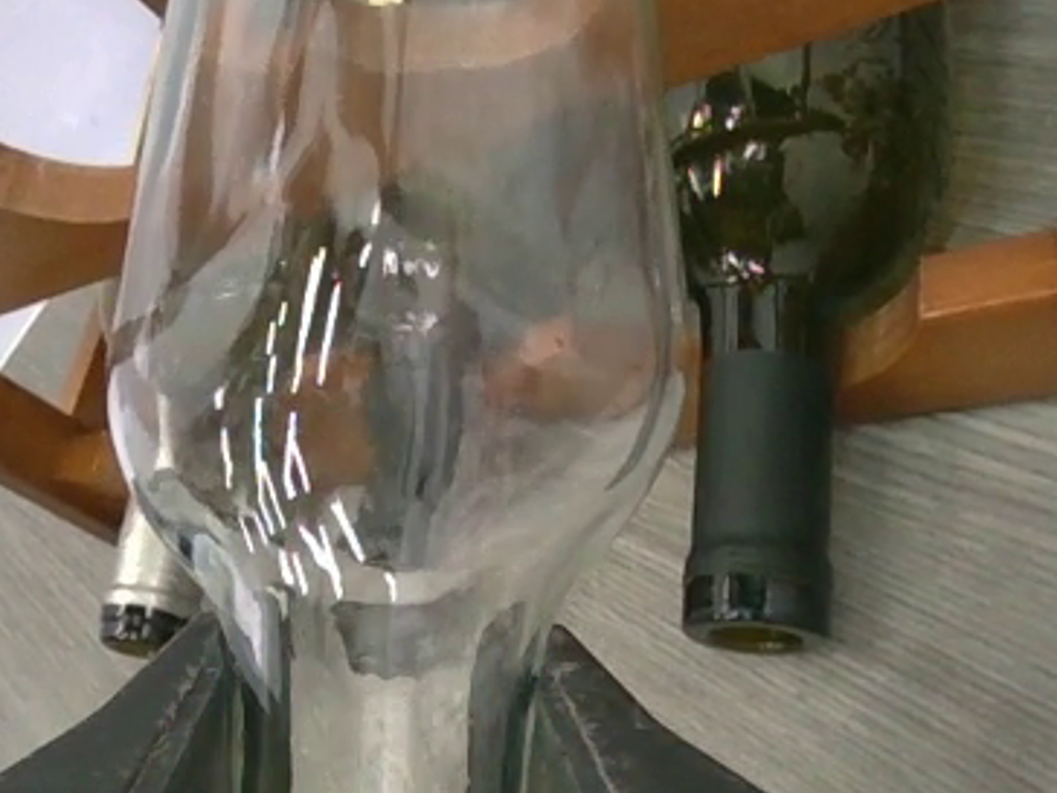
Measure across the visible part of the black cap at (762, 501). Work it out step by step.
Real size ≈ 2.6 cm
Edges: (694, 497), (828, 506)
Size in pixels = √((828 - 694)² + (506 - 497)²) = 134 px
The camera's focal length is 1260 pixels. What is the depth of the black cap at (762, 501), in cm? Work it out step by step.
Distance from the camera = focal length × real size / size in pixels = 1260 × 2.6 / 134 = 24.4 cm
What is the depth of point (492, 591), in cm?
12.0
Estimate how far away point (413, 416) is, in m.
0.117
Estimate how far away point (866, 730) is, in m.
0.255
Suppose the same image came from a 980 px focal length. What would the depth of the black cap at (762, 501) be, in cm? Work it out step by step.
Distance from the camera = focal length × real size / size in pixels = 980 × 2.6 / 134 = 19.0 cm
